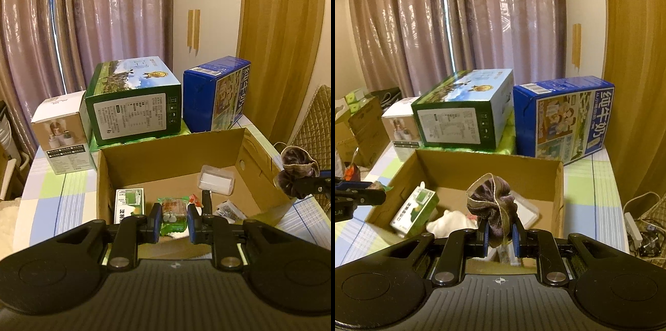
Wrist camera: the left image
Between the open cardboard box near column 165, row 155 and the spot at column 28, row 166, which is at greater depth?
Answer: spot at column 28, row 166
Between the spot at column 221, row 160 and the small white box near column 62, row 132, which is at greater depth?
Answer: spot at column 221, row 160
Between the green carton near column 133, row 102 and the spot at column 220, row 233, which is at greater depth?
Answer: green carton near column 133, row 102
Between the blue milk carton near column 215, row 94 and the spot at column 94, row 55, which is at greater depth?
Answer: spot at column 94, row 55
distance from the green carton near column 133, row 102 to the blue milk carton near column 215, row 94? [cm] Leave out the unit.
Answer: 19
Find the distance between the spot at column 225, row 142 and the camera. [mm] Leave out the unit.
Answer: 431
